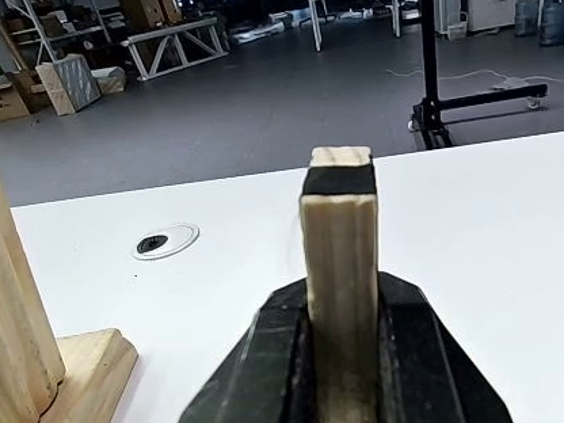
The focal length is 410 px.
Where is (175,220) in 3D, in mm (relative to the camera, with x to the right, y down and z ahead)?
(-91, 9, 372)

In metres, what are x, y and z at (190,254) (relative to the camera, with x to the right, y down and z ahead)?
(-0.068, 0.033, 0.319)

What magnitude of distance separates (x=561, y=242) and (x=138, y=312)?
10.50 inches

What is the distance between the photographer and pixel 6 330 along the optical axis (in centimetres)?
17.7

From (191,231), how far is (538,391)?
27.1 cm

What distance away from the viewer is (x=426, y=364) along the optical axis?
0.190ft

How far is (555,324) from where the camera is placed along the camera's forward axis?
7.15 inches

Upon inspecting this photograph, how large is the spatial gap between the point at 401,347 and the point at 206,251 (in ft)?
0.877

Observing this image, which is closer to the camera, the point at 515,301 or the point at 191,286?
the point at 515,301

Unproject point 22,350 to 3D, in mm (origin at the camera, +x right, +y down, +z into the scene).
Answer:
(-108, 59, 183)

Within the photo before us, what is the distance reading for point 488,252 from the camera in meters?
0.236

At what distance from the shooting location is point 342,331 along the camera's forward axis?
0.235 ft

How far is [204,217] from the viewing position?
1.197 feet

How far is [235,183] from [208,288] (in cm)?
15.0

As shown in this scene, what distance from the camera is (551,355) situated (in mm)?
168

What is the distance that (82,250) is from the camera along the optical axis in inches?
14.38

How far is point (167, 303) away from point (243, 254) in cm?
6.1

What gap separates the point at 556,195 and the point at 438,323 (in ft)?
0.854

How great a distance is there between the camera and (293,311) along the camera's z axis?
7.3cm
